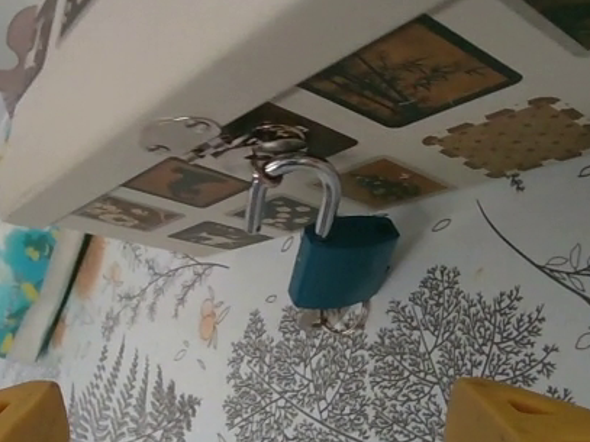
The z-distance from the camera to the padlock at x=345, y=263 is 14.7 cm.
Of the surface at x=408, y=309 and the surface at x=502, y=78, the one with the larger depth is the surface at x=408, y=309.
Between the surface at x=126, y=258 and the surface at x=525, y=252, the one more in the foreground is the surface at x=525, y=252.
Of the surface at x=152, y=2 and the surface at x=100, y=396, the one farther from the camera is the surface at x=100, y=396.
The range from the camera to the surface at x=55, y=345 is 36.2 cm.
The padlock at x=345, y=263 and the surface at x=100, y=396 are 19.9 cm apart.
